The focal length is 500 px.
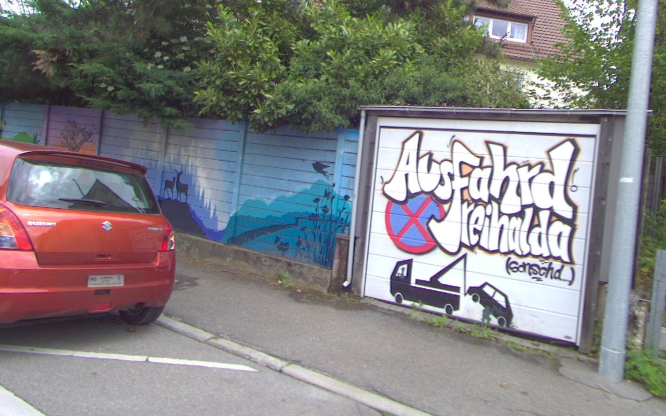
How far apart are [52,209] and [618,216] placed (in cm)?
496

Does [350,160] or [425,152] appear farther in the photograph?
[350,160]

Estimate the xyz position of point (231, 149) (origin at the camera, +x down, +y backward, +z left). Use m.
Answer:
(-0.85, -7.84, 1.51)

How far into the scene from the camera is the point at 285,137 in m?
7.23

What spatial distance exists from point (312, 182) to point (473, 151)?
2.29 metres

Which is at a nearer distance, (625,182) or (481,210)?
(625,182)

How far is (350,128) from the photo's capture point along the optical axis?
21.5 ft

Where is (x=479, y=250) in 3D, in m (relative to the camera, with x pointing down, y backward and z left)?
(0.47, -5.63, -1.68)

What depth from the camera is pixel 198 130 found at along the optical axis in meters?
8.31

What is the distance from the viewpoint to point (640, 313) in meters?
4.66

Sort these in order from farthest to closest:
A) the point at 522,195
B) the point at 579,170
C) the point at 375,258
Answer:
the point at 375,258
the point at 522,195
the point at 579,170

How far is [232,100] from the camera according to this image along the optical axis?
22.2ft

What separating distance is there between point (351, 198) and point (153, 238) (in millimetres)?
2645

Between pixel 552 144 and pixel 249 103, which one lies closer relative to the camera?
pixel 552 144

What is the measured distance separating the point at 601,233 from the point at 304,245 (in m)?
3.76

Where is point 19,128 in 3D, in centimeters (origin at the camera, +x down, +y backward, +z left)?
(-163, -1143, 655)

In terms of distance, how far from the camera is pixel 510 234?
215 inches

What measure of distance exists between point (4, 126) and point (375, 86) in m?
9.23

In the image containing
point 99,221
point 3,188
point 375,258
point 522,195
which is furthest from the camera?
point 375,258

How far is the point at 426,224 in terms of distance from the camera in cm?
603

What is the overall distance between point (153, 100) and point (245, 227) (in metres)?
2.23

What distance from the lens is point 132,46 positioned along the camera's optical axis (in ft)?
24.4

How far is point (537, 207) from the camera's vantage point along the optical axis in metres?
5.31
